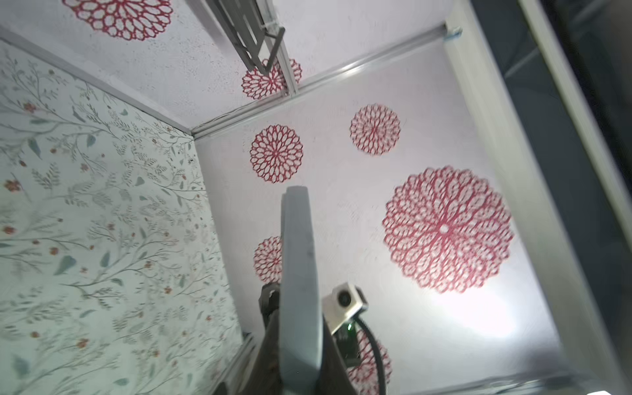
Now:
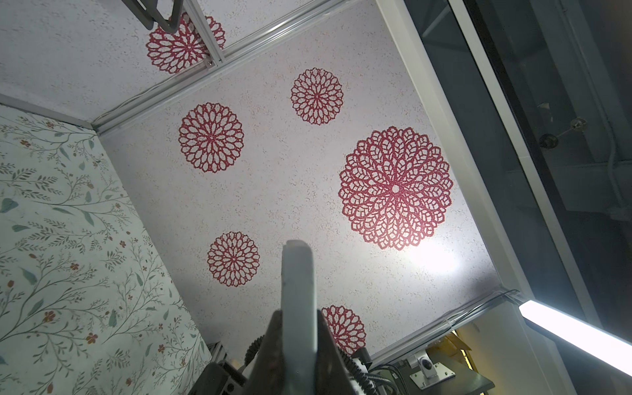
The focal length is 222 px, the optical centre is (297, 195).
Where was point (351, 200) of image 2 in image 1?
[394, 231]
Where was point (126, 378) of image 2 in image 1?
[183, 329]
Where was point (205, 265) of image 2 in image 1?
[251, 261]
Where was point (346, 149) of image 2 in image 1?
[396, 181]
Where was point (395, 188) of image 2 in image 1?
[444, 227]
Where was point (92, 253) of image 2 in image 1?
[177, 228]
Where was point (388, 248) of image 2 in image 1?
[428, 288]
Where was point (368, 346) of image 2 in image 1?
[392, 384]
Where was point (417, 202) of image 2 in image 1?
[467, 247]
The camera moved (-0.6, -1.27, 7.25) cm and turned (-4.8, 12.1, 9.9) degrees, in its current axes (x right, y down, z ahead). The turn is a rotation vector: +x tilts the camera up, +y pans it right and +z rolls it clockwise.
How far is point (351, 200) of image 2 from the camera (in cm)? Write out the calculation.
Same point in image 1: (394, 231)
Lens distortion: small
Corrected for the turn = (394, 231) rotated by (4.8, -12.1, -9.9) degrees = (345, 198)
Parallax in x = 345 - 351 = -6 px, too small to triangulate
Depth by eye ≈ 73.0 cm
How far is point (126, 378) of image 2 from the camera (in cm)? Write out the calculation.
Same point in image 1: (183, 329)
Lens distortion: small, but non-square pixels can throw off triangulation
Depth by eye ≈ 41.3 cm
